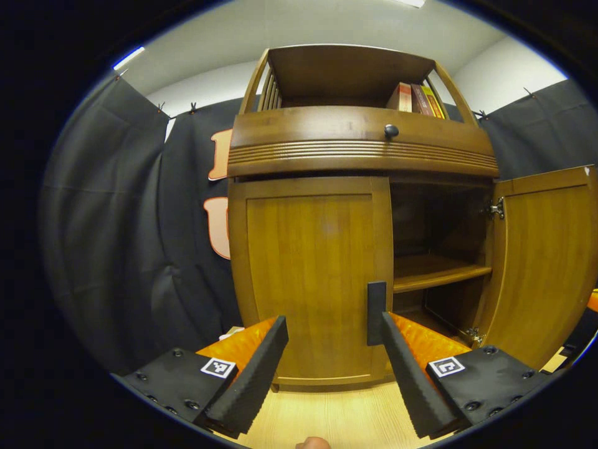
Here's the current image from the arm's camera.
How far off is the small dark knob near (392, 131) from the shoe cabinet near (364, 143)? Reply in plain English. 57 millimetres
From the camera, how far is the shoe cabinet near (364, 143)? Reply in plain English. 296 millimetres or so.
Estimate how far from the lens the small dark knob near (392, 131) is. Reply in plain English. Looks like 280 millimetres.
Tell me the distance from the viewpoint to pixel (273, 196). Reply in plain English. Approximately 320 millimetres.
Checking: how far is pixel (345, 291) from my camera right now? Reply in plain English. The depth is 313 millimetres.
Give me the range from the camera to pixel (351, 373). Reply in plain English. It's 317 millimetres away.
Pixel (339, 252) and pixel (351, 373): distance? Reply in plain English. ~329 millimetres
